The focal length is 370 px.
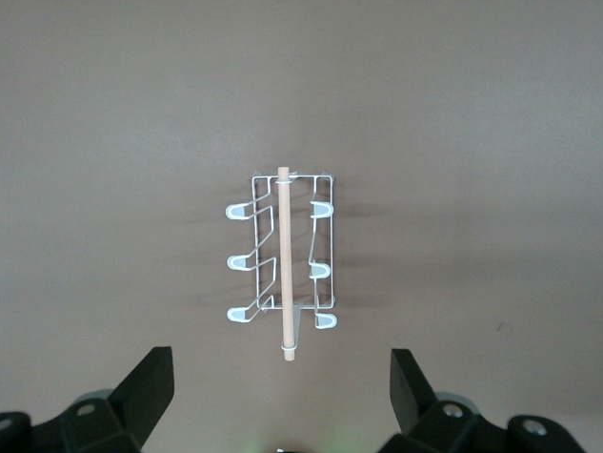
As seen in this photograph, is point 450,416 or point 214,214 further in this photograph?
point 214,214

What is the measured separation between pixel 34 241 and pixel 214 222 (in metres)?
0.329

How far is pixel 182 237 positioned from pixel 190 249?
0.024 m

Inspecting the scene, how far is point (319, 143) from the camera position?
23.99 inches

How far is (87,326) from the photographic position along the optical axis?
678 millimetres

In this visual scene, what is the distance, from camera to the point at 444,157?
1.980ft

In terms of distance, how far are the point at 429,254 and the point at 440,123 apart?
217mm

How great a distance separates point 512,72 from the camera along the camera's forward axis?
579mm

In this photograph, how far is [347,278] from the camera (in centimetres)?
64.3

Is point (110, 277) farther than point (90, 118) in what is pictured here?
Yes

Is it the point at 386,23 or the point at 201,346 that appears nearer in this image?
the point at 386,23

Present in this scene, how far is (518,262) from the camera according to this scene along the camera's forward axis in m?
0.624

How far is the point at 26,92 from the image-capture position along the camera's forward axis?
0.618 meters

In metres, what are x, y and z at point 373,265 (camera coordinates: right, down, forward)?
(0.125, 0.068, 0.637)

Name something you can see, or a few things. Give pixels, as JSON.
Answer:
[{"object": "holder", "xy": [281, 262]}]

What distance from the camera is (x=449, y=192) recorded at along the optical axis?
0.612m

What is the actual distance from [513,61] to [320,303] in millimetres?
502

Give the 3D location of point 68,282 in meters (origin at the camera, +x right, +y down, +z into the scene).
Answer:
(-0.423, 0.102, 0.667)
